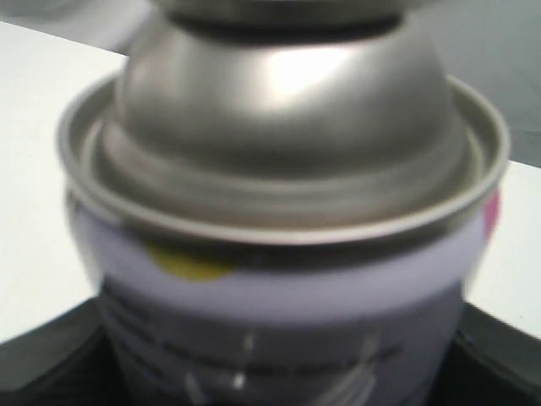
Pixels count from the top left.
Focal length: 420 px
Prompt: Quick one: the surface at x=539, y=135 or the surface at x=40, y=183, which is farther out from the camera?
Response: The surface at x=539, y=135.

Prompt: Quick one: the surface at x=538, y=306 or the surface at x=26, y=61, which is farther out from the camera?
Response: The surface at x=26, y=61.

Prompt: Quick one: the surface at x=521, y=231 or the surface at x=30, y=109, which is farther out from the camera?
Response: The surface at x=30, y=109.

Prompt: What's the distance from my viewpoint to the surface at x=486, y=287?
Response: Around 8.2 inches.

